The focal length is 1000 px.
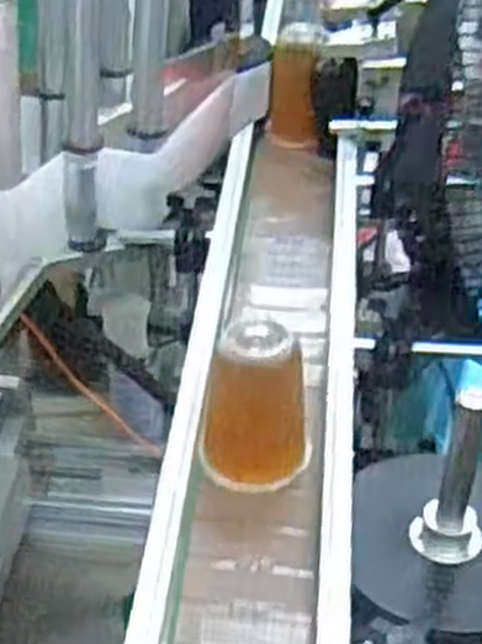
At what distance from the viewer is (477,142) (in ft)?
3.040

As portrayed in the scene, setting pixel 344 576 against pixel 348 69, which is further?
pixel 348 69

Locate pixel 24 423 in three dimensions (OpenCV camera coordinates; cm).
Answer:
(-28.9, 13.5, 130.0)

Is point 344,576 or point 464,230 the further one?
point 464,230

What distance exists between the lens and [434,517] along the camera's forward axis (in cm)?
69.2

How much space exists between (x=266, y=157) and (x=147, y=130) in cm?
29.0

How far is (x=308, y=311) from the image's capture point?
0.973 metres

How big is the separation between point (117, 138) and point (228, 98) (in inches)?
8.09

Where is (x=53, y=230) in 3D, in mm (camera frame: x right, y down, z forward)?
(-182, -89, 962)

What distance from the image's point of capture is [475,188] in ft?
3.031

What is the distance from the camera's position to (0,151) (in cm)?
84.3

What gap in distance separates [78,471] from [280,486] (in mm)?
560

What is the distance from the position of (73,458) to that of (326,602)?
0.731 meters

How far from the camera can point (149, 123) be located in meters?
0.946

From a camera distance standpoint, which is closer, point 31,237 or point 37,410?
point 31,237

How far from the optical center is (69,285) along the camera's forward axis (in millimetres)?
1224

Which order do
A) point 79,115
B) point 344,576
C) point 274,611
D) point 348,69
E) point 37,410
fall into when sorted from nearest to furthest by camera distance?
1. point 344,576
2. point 274,611
3. point 79,115
4. point 348,69
5. point 37,410

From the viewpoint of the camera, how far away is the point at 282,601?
699 mm

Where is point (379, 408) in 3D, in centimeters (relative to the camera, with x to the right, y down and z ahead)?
(12.2, 7.8, 90.3)

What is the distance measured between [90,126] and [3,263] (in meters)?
0.153

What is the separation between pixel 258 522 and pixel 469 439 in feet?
0.589

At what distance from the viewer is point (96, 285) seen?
137.3 cm

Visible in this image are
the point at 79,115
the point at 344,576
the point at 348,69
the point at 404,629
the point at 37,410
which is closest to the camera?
the point at 404,629
